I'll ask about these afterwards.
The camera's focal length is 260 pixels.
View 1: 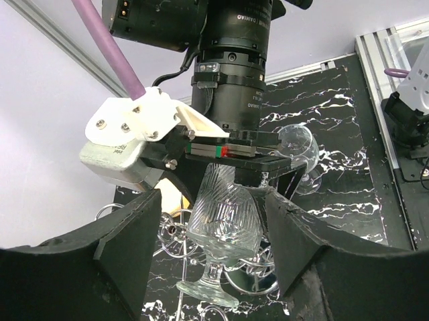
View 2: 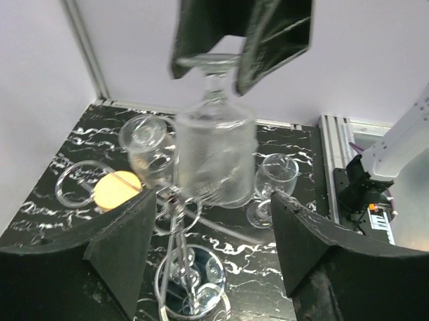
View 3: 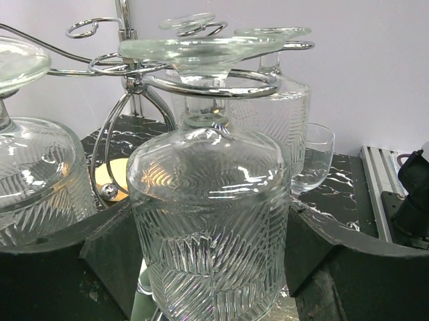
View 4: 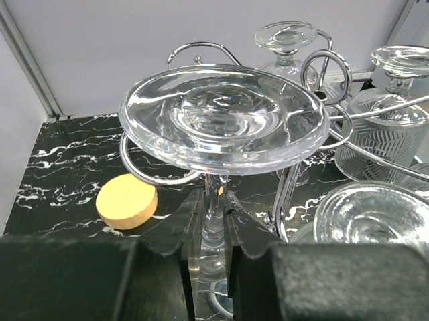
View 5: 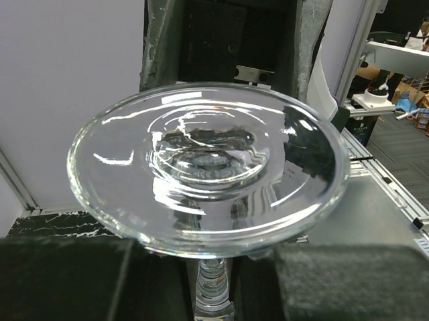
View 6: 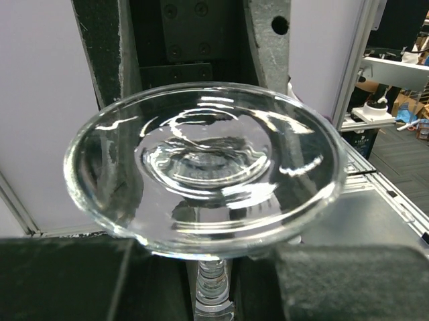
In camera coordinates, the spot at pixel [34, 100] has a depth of 65.5 cm.
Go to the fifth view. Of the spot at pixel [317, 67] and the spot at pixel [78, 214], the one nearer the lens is the spot at pixel [317, 67].
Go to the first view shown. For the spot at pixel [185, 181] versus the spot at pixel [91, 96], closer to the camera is the spot at pixel [185, 181].
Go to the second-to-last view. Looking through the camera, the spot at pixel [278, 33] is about 16.5 cm away.
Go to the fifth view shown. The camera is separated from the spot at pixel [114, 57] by 65.0 cm.
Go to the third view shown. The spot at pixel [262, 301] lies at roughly 11.6 cm from the camera.
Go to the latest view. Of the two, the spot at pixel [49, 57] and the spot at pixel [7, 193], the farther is the spot at pixel [7, 193].
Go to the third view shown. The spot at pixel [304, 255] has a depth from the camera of 10.1 cm.
